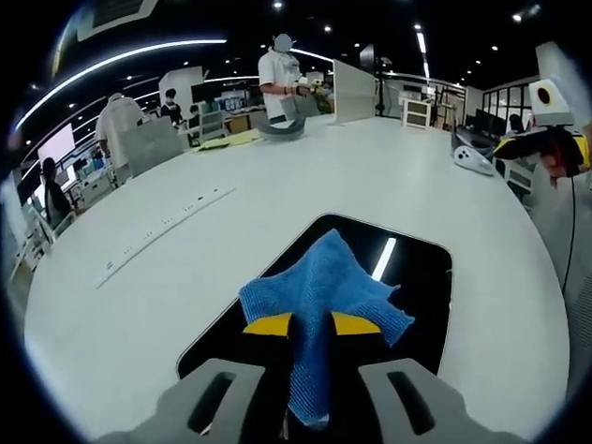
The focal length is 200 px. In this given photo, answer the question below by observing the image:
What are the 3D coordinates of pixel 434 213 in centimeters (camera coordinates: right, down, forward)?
(19.3, -1.4, 22.9)

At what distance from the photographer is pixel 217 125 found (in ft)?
8.71

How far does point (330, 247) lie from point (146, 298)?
0.633ft

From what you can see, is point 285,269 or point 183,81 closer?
point 285,269

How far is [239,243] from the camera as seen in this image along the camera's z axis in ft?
0.70

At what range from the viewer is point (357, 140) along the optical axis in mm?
582

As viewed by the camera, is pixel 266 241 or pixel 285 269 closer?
pixel 285 269

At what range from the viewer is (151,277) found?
17.6 centimetres

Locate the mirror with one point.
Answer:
[417,279]

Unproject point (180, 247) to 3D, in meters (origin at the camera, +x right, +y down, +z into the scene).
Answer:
(-0.145, 0.031, 0.217)

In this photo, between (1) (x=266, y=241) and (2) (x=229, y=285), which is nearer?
(2) (x=229, y=285)

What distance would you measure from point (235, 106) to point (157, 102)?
248.0 centimetres

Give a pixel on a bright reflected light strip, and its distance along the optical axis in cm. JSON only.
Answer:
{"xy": [383, 259], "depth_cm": 16.9}

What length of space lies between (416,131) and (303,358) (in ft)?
3.68

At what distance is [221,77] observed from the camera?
475.9cm

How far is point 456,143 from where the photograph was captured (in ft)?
1.37

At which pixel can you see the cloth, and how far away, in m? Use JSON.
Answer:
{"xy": [321, 288], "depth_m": 0.125}

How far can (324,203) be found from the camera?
268mm

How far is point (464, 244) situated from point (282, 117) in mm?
1457

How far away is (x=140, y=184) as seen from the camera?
19.94 inches
